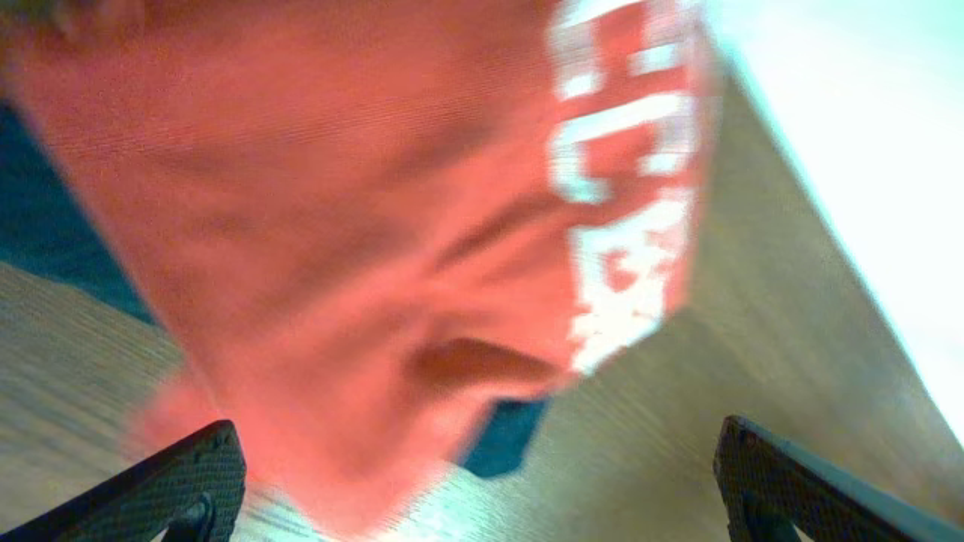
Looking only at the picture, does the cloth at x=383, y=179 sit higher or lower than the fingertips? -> In the picture, the cloth at x=383, y=179 appears higher than the fingertips.
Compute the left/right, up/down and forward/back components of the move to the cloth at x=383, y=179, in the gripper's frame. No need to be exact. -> Go 3 centimeters left, 4 centimeters up and 6 centimeters forward.
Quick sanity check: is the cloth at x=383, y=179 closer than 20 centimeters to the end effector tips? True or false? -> true
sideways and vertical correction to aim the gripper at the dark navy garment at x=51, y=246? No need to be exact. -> Shift 16 centimeters left and 0 centimeters up.
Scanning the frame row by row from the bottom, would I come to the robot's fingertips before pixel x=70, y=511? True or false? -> False.
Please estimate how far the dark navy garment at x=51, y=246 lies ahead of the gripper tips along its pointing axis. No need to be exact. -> Roughly 10 centimeters.
